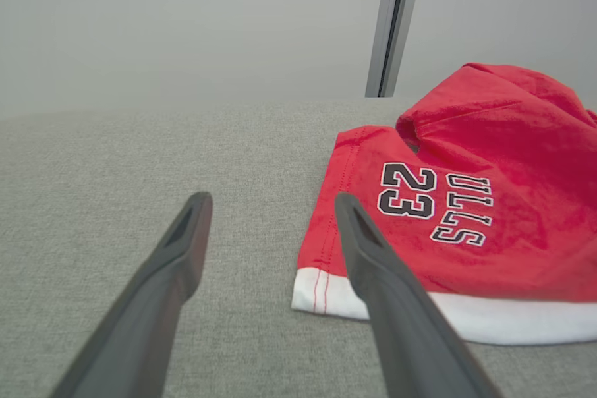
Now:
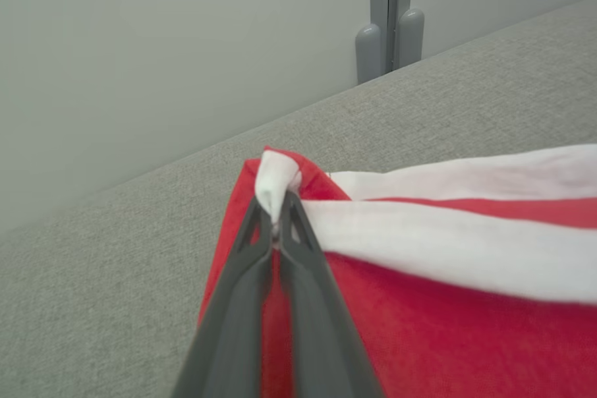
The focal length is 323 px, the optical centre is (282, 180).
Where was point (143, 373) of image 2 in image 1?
[186, 135]
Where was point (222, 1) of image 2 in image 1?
[266, 53]
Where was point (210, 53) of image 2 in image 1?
[248, 81]
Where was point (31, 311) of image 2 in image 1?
[133, 119]
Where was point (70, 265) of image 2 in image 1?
[156, 112]
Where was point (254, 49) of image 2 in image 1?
[276, 88]
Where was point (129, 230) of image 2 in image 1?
[189, 107]
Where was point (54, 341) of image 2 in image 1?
[145, 126]
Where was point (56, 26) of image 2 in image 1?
[166, 33]
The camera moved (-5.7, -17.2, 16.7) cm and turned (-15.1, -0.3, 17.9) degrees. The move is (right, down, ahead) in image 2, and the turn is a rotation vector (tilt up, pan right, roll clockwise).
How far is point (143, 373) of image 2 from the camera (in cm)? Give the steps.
In image 1: (186, 135)
Lens distortion: small
With the camera's turn undone = (186, 135) rotated by (15.1, 0.3, -17.9) degrees = (159, 79)
Disparity in y = 79 − 373 = -294 px
Pixels from centre = 79 − 180 = -101 px
Depth = (focal length × move down − pixels from centre × move ahead) / disparity = (323 × (-17.2) − (-101) × 16.7) / (-294) = (-5555.6 − (-1686.7)) / (-294) = -3868.9 / (-294) = 13.2 cm
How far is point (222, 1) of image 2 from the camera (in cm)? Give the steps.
In image 1: (266, 53)
Lens distortion: small
With the camera's turn undone = (266, 53) rotated by (15.1, 0.3, -17.9) degrees = (207, -44)
Disparity in y = -44 − 1 = -45 px
Pixels from centre = -44 − 180 = -224 px
Depth = (focal length × move down − pixels from centre × move ahead) / disparity = (323 × (-17.2) − (-224) × 16.7) / (-45) = (-5555.6 − (-3740.8)) / (-45) = -1814.8 / (-45) = 40.3 cm
